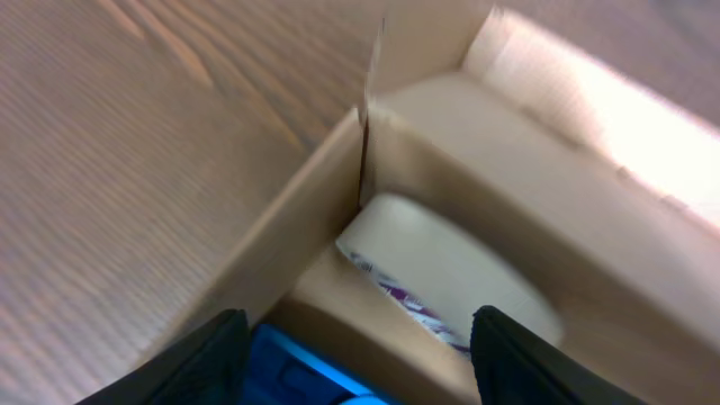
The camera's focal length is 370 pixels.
Quick check: how far is the surface at <19, 219> from the surface at <240, 119>? Answer in cm. No need to be exact.

13 cm.

I wonder if the surface at <303, 190> is further away from the camera than the surface at <240, 119>. Yes or no?

No.

Quick one: depth of the surface at <60, 360>? Answer in cm. No need to be exact.

18 cm.

i need the depth for the surface at <659, 95>
Answer in cm. No need to be exact.

24 cm.

What's the depth to the surface at <19, 219>? Answer in cm. No need to be exact.

20 cm.

